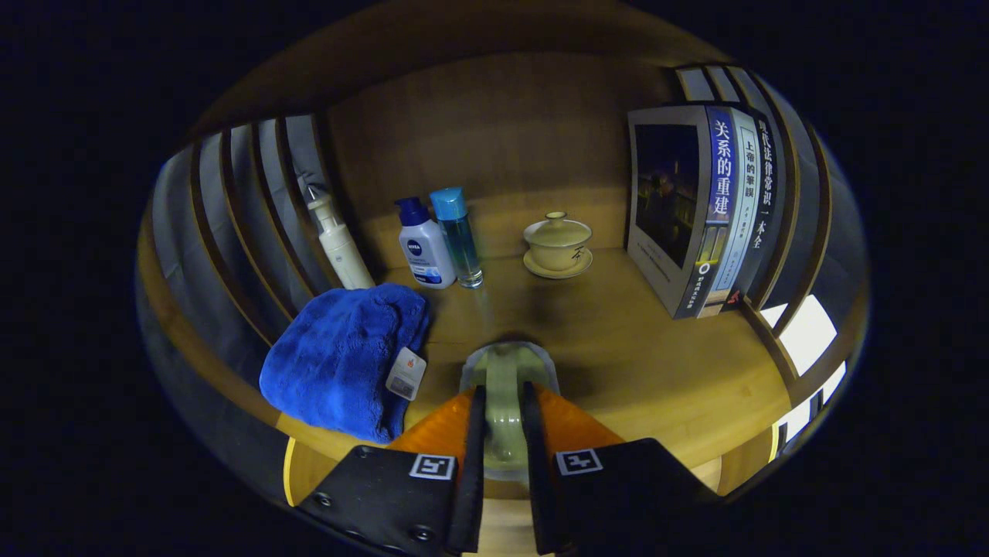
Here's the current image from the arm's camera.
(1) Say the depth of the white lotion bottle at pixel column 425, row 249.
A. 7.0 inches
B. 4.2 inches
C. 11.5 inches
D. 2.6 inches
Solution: C
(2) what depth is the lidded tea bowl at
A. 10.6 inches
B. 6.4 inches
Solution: A
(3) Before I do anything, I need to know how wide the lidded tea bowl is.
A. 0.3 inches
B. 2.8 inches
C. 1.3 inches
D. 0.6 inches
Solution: B
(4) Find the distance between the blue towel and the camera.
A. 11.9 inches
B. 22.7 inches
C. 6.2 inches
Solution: C
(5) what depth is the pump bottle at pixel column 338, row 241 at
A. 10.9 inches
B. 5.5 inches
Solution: A
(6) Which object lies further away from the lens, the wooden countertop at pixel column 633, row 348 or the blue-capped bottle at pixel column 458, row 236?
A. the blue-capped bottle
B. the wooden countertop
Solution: A
